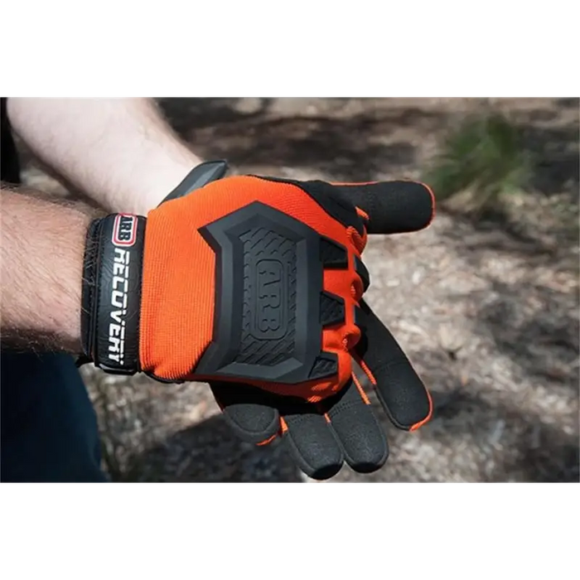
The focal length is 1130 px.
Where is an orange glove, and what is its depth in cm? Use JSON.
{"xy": [234, 285], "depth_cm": 59.9}
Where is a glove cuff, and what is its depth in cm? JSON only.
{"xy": [113, 292], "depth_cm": 60.1}
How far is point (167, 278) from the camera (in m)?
0.603
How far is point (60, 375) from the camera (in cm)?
79.3
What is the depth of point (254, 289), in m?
0.601
